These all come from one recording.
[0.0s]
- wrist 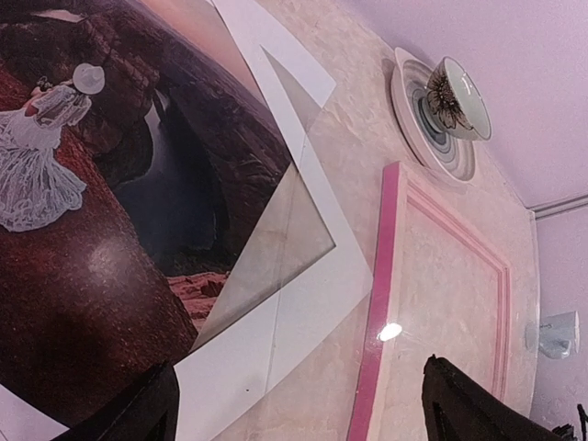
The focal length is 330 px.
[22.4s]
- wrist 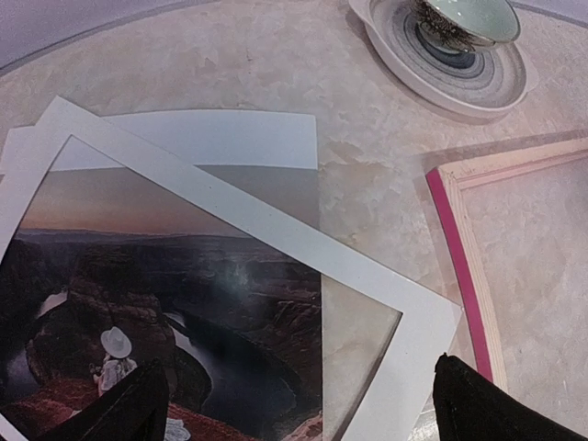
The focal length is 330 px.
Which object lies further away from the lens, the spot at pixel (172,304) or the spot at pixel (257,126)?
the spot at pixel (257,126)
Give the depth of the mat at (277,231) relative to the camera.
8.8 in
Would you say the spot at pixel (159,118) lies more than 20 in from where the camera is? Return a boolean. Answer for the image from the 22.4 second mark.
false
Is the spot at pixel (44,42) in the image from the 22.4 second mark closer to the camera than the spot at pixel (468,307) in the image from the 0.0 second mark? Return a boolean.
true
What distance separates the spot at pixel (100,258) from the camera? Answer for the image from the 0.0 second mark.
5.8 in
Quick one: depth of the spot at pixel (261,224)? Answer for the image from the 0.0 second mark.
8.4 in
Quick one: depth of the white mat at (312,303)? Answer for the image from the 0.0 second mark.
8.8 in
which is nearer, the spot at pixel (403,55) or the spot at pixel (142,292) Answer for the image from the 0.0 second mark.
the spot at pixel (142,292)
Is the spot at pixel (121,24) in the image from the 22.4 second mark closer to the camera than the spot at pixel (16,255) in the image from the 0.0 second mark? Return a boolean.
false
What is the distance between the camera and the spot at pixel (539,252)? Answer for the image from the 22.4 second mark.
9.6 in
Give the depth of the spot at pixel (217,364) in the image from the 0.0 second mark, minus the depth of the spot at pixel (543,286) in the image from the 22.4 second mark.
-2.6 in
